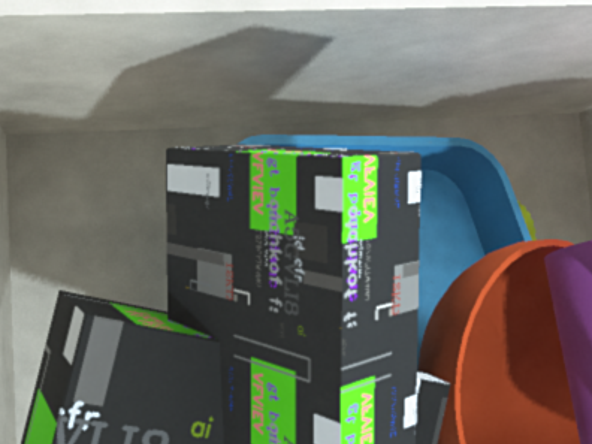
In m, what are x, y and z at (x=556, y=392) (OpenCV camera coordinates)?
(0.133, 0.088, 0.438)

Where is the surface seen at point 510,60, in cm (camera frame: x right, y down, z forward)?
(10.6, -8.1, 41.2)

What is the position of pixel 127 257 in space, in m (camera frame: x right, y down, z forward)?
(-0.104, 0.022, 0.494)

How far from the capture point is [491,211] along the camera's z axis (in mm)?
480

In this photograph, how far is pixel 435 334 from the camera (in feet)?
1.20

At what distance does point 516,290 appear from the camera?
42.9cm

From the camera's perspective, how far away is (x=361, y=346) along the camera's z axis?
25.7cm

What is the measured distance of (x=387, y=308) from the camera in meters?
0.27

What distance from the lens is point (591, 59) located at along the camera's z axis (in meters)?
0.42

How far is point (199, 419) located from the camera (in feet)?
0.95

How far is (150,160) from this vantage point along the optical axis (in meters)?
0.50

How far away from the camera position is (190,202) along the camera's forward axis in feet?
0.97
